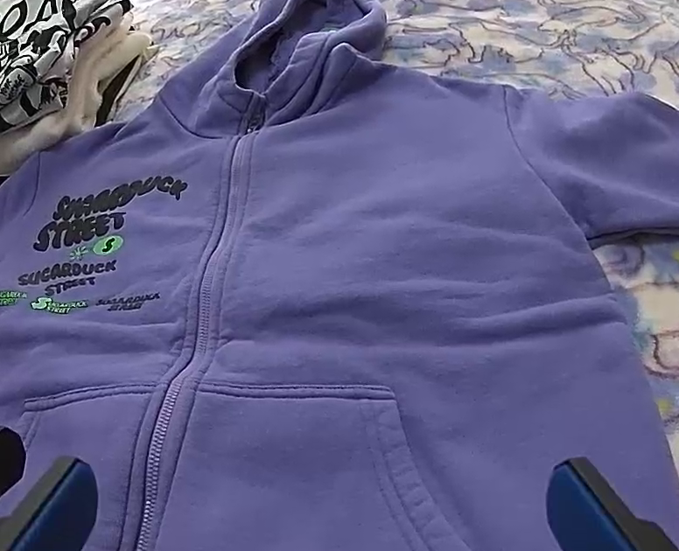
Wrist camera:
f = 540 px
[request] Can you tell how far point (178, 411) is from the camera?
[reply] about 26.3 centimetres
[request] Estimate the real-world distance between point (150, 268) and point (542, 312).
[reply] about 26.5 centimetres
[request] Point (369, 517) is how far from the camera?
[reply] about 21.9 centimetres
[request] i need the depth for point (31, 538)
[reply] about 7.5 centimetres
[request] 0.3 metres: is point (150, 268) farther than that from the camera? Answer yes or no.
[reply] yes
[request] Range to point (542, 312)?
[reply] about 28.9 centimetres
